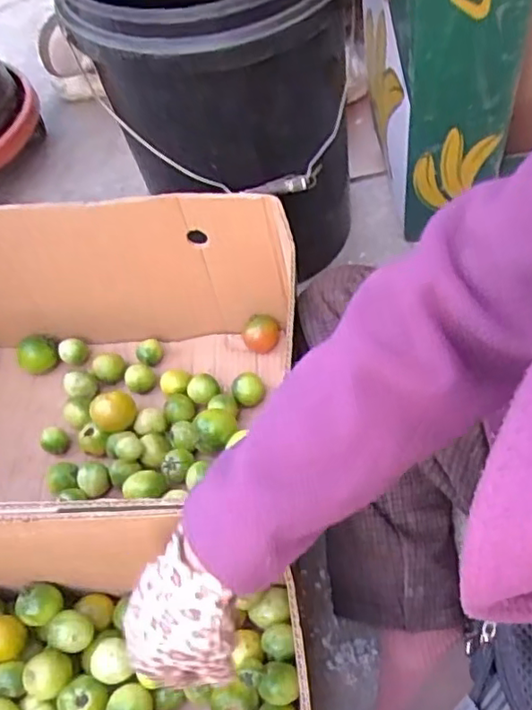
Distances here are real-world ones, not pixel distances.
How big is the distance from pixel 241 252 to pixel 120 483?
0.29 metres

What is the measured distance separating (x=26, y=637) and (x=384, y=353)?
440 mm

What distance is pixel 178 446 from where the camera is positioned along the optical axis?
67.8cm

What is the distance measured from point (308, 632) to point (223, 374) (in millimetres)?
343

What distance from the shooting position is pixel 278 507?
0.33 meters

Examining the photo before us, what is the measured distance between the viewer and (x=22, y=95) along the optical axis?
1.04 m

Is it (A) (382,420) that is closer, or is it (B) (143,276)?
(A) (382,420)

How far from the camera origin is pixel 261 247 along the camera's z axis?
704 millimetres

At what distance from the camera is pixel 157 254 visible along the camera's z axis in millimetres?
711

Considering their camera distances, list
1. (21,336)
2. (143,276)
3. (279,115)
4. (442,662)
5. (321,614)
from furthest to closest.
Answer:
1. (279,115)
2. (21,336)
3. (143,276)
4. (321,614)
5. (442,662)

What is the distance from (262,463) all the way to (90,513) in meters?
0.19

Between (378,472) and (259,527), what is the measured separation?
7.6cm

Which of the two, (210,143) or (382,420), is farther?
(210,143)

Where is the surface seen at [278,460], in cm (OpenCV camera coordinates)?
(0.7, 5.9, 32.7)

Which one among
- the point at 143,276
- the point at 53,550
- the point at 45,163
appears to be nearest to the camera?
the point at 53,550

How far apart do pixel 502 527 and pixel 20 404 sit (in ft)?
2.28

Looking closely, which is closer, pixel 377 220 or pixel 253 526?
pixel 253 526

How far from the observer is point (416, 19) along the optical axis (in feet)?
2.32

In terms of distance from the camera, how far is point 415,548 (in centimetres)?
47.2

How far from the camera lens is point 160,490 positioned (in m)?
0.65

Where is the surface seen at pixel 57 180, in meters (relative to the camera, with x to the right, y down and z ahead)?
(-0.348, -0.288, 1.137)

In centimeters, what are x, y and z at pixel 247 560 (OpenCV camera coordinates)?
(-1.0, 11.5, 32.6)

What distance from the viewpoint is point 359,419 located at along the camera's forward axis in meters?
0.32
